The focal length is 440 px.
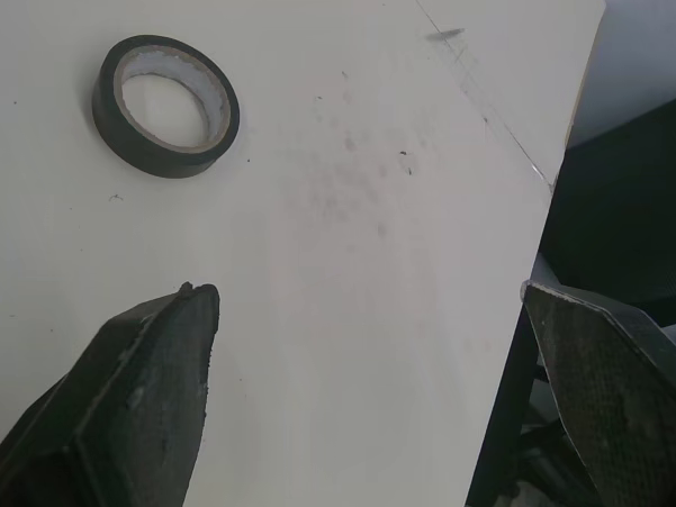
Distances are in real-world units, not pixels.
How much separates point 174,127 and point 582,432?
17.4 cm

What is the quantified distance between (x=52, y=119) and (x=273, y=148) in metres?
0.089

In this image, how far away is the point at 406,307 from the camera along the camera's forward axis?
0.244 meters

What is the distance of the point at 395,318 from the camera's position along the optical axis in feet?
0.775

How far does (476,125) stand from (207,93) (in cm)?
22.9

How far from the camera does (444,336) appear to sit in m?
0.257

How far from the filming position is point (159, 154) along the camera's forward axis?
164 millimetres

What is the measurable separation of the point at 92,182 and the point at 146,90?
0.047 meters

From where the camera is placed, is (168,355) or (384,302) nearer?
(168,355)

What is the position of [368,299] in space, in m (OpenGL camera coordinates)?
(0.015, -0.024, -0.227)

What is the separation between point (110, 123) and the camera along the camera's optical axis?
6.15 inches

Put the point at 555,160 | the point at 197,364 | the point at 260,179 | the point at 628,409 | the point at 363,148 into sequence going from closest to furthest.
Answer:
the point at 628,409, the point at 197,364, the point at 260,179, the point at 363,148, the point at 555,160

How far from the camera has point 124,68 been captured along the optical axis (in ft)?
0.532

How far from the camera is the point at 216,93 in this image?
185 millimetres

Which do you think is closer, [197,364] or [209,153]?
[197,364]

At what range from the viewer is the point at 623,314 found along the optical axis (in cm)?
7.1

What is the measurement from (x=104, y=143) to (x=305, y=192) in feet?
0.294

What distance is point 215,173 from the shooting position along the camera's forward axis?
0.189 meters

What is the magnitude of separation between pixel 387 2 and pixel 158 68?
0.193 metres

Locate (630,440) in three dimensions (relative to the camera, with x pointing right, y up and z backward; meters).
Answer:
(0.044, -0.028, -0.066)

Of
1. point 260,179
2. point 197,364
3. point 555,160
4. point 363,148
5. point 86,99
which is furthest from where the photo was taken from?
point 555,160

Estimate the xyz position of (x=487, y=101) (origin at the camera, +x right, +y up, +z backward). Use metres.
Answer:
(0.124, 0.126, -0.363)

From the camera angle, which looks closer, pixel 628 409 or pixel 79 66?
pixel 628 409
